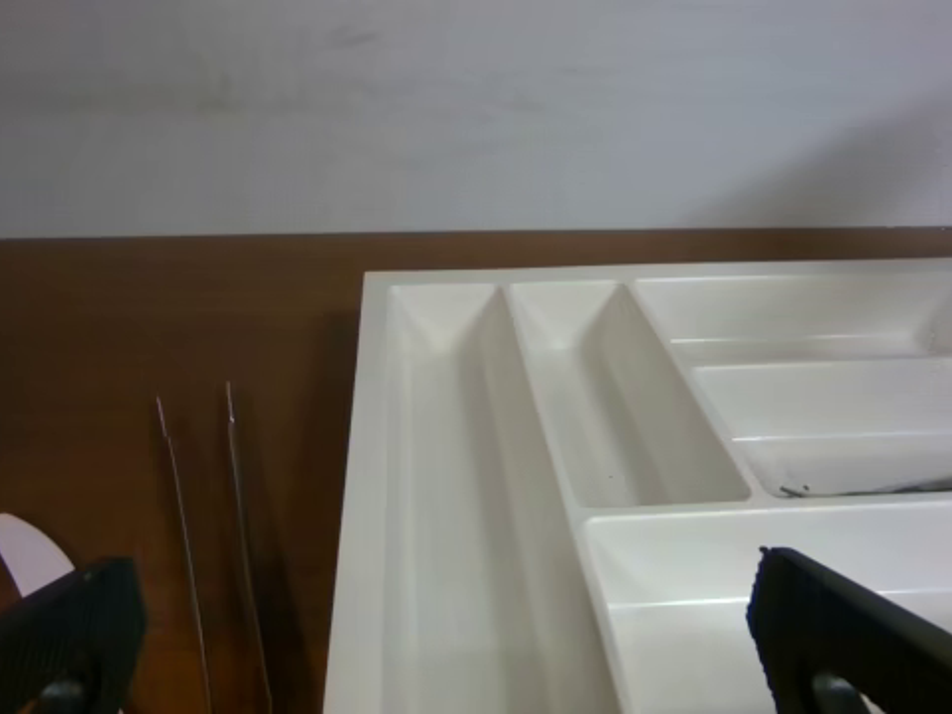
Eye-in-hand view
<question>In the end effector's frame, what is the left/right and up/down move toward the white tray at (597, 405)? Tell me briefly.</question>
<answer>Move the gripper 0.087 m right and 0.123 m down.</answer>
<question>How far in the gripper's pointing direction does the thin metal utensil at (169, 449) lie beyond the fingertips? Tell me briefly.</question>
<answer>Roughly 0.229 m ahead of the tips.</answer>
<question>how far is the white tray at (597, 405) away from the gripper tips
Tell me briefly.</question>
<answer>The white tray is 0.304 m away.</answer>
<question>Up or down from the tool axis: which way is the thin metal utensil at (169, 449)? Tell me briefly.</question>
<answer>Move the gripper down.</answer>
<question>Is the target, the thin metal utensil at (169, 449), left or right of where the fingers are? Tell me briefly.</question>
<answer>left</answer>
